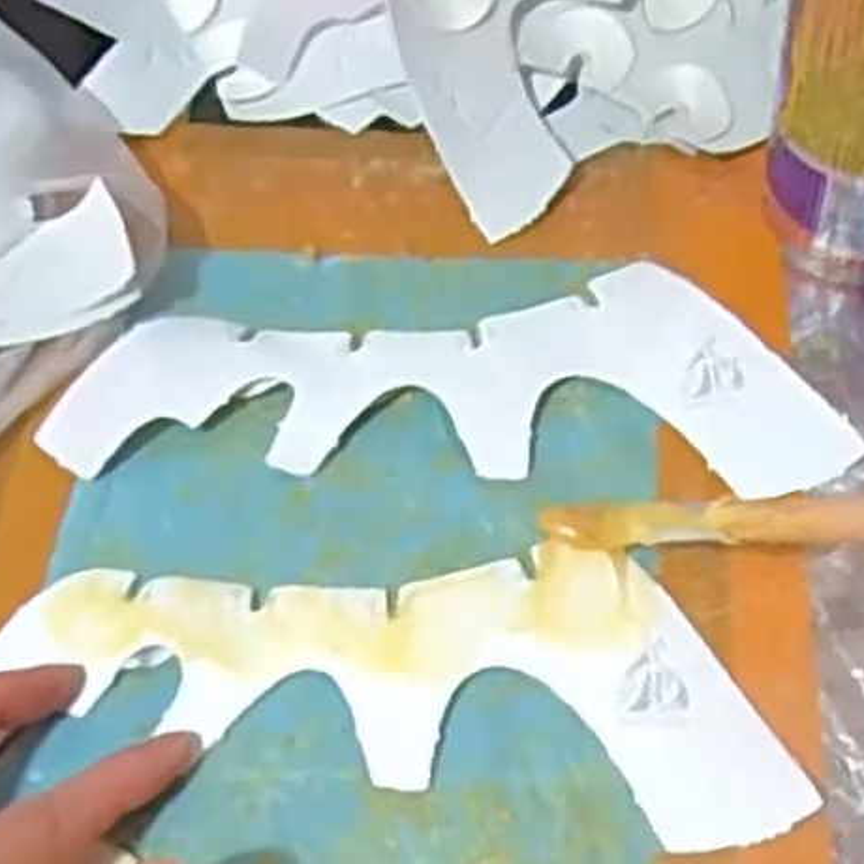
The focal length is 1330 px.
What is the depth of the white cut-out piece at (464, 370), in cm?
39.8
